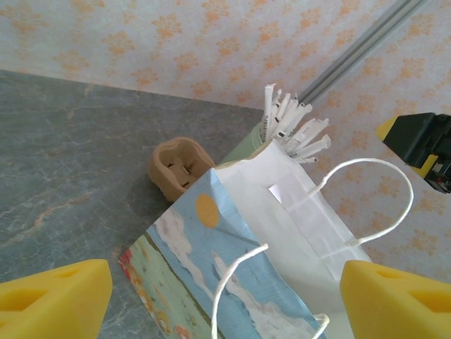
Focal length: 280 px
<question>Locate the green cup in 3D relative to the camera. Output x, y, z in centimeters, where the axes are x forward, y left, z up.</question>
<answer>(51.0, -5.3, 5.0)</answer>
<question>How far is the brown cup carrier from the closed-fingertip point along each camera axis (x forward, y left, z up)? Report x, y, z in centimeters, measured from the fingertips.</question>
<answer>(42.2, 8.0, 5.0)</answer>
